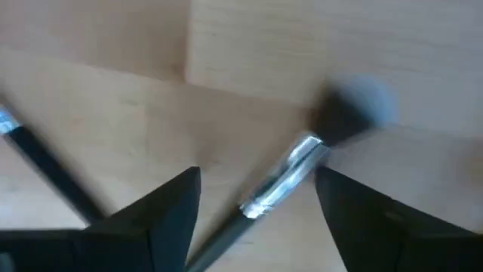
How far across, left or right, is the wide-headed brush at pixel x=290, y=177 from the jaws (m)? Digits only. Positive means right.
0.011

